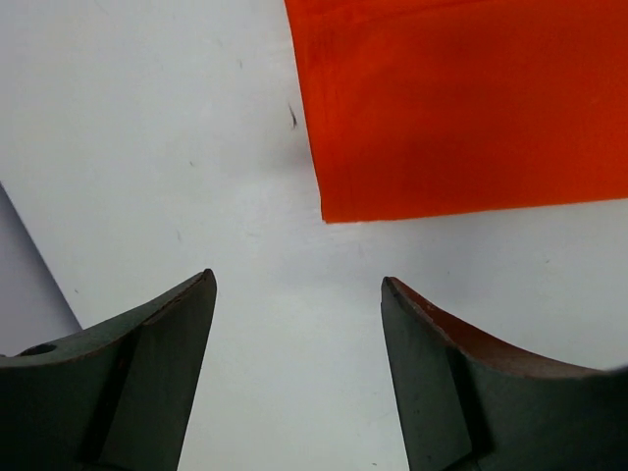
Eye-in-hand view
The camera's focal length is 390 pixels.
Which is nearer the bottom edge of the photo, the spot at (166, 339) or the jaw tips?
The spot at (166, 339) is nearer the bottom of the photo than the jaw tips.

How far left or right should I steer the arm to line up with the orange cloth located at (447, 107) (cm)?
7.1 cm right, approximately.

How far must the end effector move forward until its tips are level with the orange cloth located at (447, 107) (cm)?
Roughly 8.8 cm.

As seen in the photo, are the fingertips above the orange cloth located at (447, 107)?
No.

